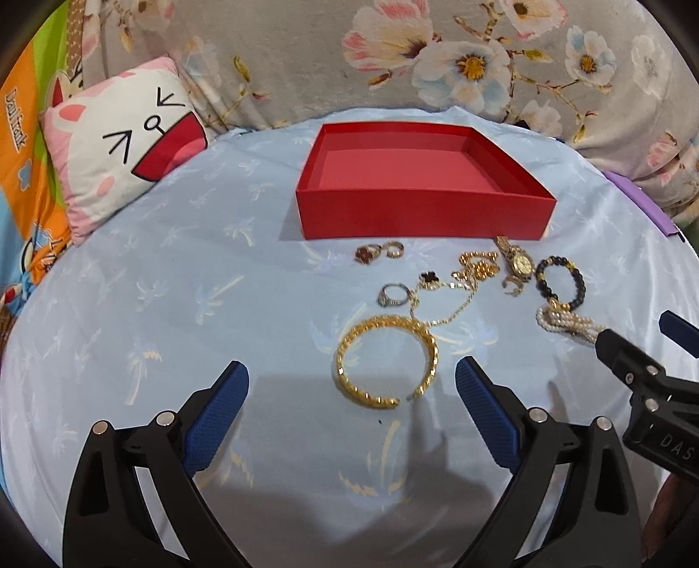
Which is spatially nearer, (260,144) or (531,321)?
(531,321)

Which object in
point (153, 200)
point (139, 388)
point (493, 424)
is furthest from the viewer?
point (153, 200)

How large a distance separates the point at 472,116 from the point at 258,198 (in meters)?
0.455

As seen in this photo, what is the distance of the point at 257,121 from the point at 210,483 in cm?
65.2

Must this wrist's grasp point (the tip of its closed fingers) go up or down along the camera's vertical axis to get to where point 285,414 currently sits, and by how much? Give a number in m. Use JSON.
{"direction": "down", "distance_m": 0.036}

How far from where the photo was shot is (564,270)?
19.6cm

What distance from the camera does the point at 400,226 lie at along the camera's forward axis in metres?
0.223

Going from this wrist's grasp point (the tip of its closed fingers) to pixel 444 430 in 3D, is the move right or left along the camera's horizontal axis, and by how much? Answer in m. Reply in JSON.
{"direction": "right", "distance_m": 0.050}

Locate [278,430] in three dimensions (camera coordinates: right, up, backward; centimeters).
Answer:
(-3.8, -7.8, -12.5)

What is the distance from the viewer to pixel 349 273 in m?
0.204

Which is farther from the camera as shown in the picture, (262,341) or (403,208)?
(403,208)

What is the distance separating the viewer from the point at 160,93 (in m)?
0.334

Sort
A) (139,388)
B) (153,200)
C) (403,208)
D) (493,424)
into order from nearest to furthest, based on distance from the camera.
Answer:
(493,424), (139,388), (403,208), (153,200)

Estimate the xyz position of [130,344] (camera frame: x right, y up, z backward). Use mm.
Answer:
(-178, -49, -160)

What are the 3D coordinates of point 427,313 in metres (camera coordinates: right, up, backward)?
(0.052, -0.020, -0.174)

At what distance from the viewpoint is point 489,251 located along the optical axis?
0.711 feet

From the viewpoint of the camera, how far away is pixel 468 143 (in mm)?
368

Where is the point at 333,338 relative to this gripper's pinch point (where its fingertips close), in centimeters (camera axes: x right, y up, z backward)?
(-1.0, 0.1, -3.4)

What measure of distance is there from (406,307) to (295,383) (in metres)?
0.088

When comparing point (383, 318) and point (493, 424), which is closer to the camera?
point (493, 424)

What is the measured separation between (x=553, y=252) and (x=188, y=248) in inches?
14.72

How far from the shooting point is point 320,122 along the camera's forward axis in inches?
18.93

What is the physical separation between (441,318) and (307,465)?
0.122 m

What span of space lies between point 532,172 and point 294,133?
0.424 m

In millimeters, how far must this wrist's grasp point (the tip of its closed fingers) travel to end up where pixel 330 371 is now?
27

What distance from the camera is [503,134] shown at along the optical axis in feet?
1.317

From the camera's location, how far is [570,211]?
26.9 cm
